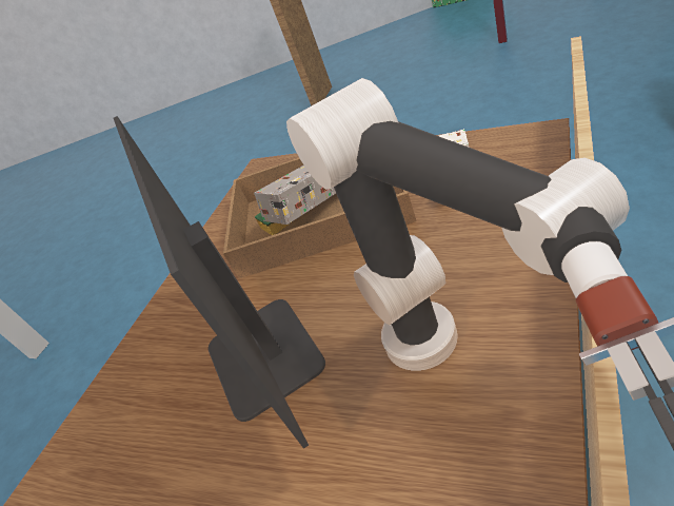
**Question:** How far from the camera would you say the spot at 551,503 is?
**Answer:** The camera is 0.581 m from the spot at 551,503.

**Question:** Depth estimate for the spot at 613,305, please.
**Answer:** Maybe 0.421 m.

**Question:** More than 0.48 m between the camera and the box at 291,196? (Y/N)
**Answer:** Y.

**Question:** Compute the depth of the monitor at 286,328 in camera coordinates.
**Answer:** Its depth is about 0.935 m.

